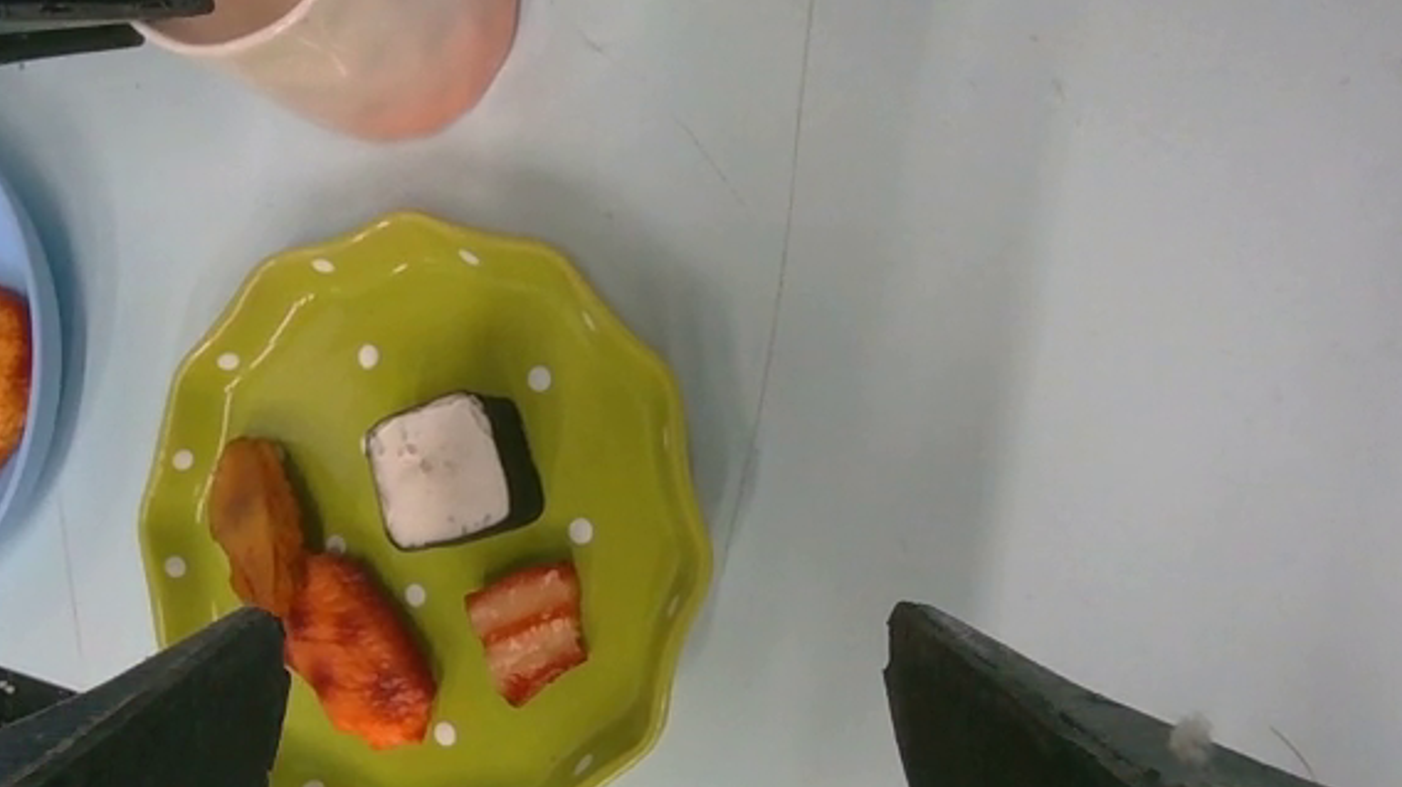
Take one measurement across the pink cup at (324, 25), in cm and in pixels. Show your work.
True span ≈ 10.4 cm
Edge pixels: (146, 25), (514, 25)
Apparent span = 514 − 146 = 368 px
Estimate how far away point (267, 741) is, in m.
0.141
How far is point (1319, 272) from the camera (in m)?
0.249
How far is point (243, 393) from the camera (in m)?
0.352
